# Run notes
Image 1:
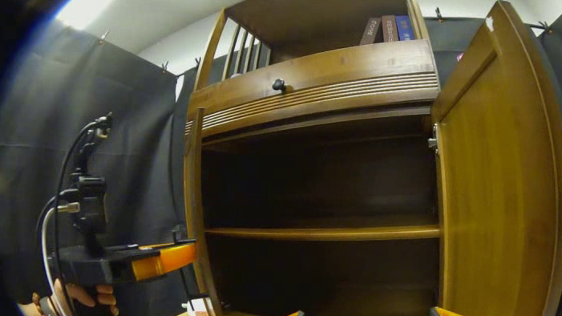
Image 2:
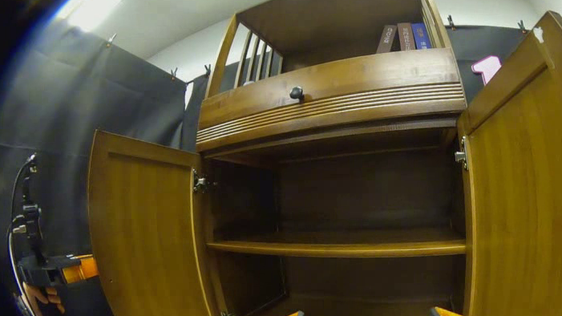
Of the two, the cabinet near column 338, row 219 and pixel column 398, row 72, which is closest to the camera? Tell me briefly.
Pixel column 398, row 72, it seems.
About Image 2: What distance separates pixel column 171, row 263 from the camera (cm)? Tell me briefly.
Depth: 46.9 centimeters.
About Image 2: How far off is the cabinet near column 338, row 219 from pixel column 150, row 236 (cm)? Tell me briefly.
My estimate is 54.1 centimeters.
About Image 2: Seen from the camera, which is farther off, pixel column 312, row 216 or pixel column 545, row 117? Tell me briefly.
Pixel column 312, row 216, I'd say.
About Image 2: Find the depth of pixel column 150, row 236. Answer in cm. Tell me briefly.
Estimated at 44.8 centimeters.
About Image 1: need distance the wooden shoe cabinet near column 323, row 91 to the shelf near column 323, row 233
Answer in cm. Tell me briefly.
approx 28.3 centimeters
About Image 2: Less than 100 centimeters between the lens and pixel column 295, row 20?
Yes
